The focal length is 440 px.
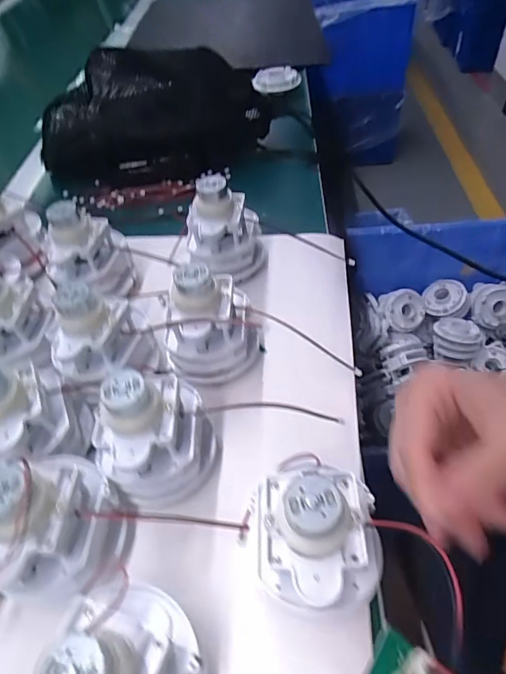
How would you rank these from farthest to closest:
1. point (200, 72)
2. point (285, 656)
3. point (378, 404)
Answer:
point (378, 404), point (200, 72), point (285, 656)

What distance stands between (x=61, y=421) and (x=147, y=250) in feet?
0.756

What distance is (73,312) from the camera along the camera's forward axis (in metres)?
0.274

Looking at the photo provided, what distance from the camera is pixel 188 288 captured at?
0.277m

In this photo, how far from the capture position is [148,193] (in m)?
0.494

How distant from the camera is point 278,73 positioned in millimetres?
643

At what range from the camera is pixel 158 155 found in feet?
1.686

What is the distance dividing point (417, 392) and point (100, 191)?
1.422ft

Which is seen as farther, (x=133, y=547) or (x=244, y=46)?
(x=244, y=46)

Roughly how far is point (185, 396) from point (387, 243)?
551 mm

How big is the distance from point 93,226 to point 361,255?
49.9cm

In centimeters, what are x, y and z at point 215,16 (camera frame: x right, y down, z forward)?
(-7.3, -63.1, 86.5)

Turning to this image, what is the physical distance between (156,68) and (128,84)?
0.148 ft

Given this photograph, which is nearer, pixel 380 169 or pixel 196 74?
pixel 196 74

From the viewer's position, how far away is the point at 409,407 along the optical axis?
0.208 m

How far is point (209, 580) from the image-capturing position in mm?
246

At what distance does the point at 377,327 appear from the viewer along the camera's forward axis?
702mm

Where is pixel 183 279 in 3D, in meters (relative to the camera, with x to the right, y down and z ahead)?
(-0.044, -0.036, 0.277)

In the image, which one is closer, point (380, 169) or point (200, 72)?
point (200, 72)

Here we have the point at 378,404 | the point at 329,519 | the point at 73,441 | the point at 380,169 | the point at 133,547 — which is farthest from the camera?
the point at 380,169

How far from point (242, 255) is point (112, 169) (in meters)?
0.262

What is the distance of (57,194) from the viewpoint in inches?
21.45

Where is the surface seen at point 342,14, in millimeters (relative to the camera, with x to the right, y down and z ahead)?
(320, -1151, 1565)
